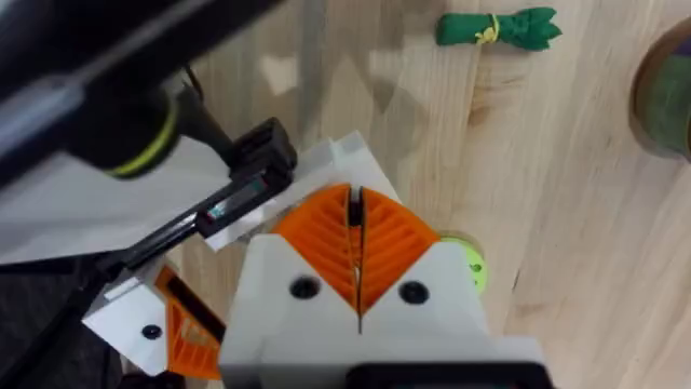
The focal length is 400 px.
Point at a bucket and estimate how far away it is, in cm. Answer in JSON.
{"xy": [664, 97], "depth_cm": 33.2}
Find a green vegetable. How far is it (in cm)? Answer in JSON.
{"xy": [499, 28], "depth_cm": 32.7}
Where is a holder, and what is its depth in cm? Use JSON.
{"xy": [243, 185], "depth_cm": 17.0}
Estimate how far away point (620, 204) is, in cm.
42.2
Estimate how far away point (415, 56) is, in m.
0.349
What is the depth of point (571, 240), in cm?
43.5
